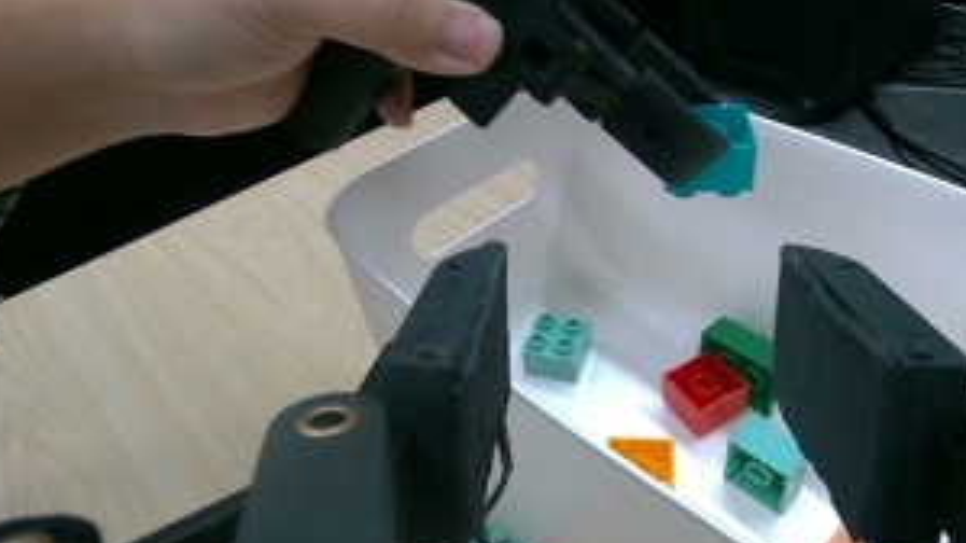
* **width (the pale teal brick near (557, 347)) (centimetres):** 3
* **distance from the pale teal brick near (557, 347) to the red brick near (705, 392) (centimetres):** 8
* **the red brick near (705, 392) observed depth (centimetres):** 36
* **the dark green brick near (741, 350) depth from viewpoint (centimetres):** 36
